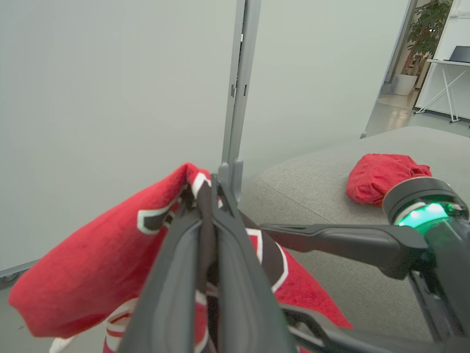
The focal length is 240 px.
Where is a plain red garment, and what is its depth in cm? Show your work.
Pixel: (381, 170)
Endpoints: (348, 195), (410, 157)
Size in the image = √((410 − 348)² + (195 − 157)²) = 73 px
True size ≈ 13.1 cm
Distance from the camera = focal length × true size ÷ size in the image = 240 × 13.1 ÷ 73 = 43.1 cm
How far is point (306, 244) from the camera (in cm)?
15.7
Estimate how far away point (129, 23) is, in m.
0.538
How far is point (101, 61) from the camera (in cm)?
54.4
